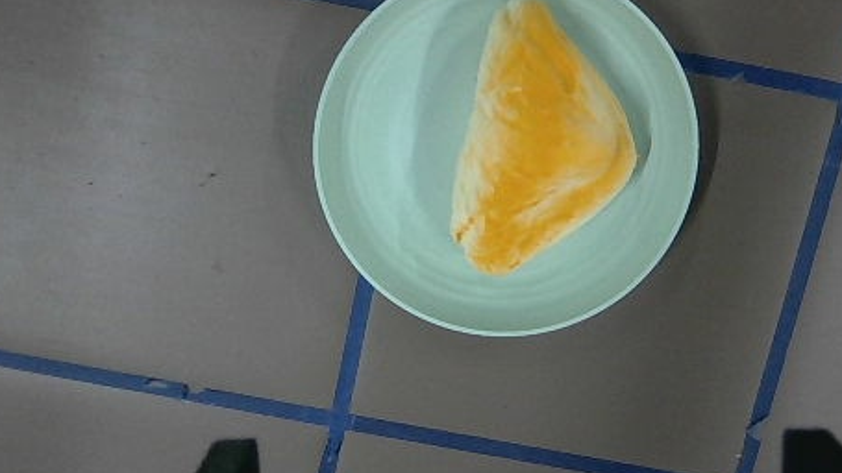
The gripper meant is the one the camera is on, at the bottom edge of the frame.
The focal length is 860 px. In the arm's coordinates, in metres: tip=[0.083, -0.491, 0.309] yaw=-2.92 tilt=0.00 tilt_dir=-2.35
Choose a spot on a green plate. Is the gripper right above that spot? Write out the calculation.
Green plate: at (396, 100)
Going straight down, the gripper lands at: (475, 197)
Error right in the image ≈ -0.040 m
Error up in the image ≈ 0.048 m
Image right, in the arm's axes = (cos(yaw), sin(yaw)) = (cos(-2.92), sin(-2.92)) = (-0.976, -0.220)
Image up, in the arm's axes = (-sin(yaw), cos(yaw)) = (0.220, -0.976)
Move = error right × image right + error up × image up = -0.040 × (-0.976, -0.220) + 0.048 × (0.220, -0.976) = (0.050, -0.038) m
Target = tip + move = (0.083, -0.491) + (0.050, -0.038) = (0.133, -0.529) m
Length of the move = √(0.050² + (-0.038)²) = 0.063 m
Lined up (within 0.02 m)? 0.063 ≥ 0.02, so no
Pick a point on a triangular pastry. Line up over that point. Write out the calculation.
Triangular pastry: at (548, 152)
Going straight down, the gripper lands at: (475, 197)
Error right in the image ≈ 0.036 m
Error up in the image ≈ 0.024 m
Image right, in the arm's axes = (cos(yaw), sin(yaw)) = (cos(-2.92), sin(-2.92)) = (-0.976, -0.220)
Image up, in the arm's axes = (-sin(yaw), cos(yaw)) = (0.220, -0.976)
Move = error right × image right + error up × image up = 0.036 × (-0.976, -0.220) + 0.024 × (0.220, -0.976) = (-0.030, -0.031) m
Target = tip + move = (0.083, -0.491) + (-0.030, -0.031) = (0.053, -0.522) m
Length of the move = √((-0.030)² + (-0.031)²) = 0.043 m
Lined up to begin with (within 0.02 m)? 0.043 ≥ 0.02, so no
